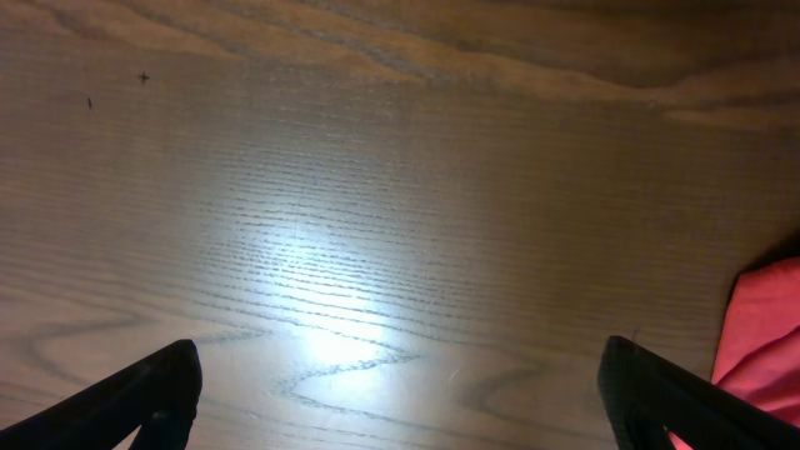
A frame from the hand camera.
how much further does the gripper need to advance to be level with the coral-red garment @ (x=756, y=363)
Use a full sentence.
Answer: The forward distance from the fingertips along the tool axis to the coral-red garment is 0.138 m.
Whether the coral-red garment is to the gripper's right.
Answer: Yes.
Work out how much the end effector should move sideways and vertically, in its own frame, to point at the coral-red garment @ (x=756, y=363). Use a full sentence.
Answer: The sideways and vertical offset from the gripper's axis to the coral-red garment @ (x=756, y=363) is 0.242 m right and 0.127 m down.
